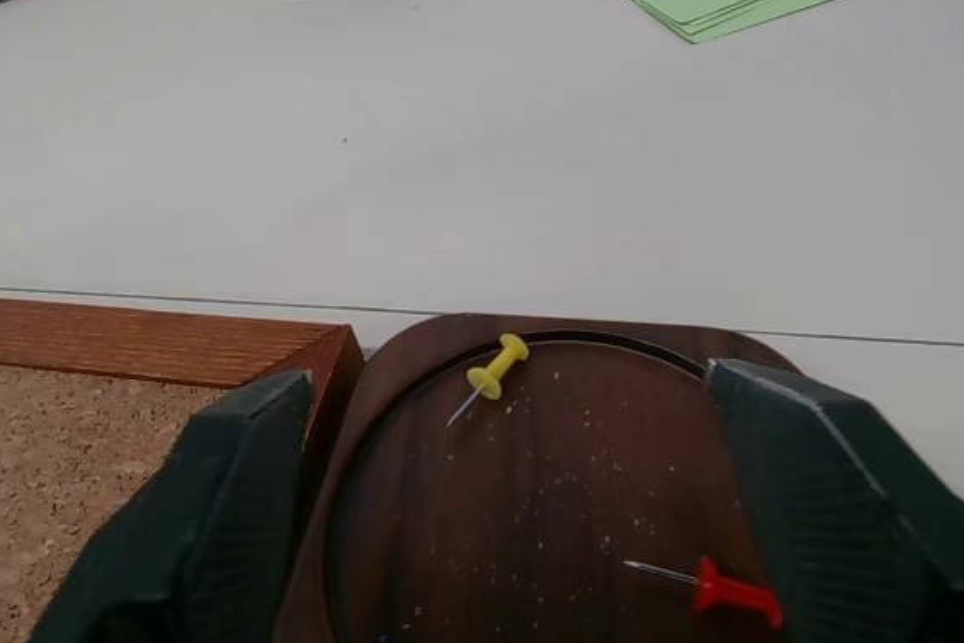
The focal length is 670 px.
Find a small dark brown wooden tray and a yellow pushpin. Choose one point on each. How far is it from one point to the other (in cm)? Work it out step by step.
Small dark brown wooden tray: at (468, 546), depth ≈ 12.6 cm
Yellow pushpin: at (483, 378), depth ≈ 14.4 cm
Difference across the image ≈ 3.1 cm
Depth difference = 14.4 − 12.6 = 1.8 cm
Straight-line distance = √(difference across the image² + depth difference²) = √(3.1² + 1.8²) = 3.6 cm
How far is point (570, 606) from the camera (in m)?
0.117
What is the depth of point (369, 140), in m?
0.225
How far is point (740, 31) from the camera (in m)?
0.236
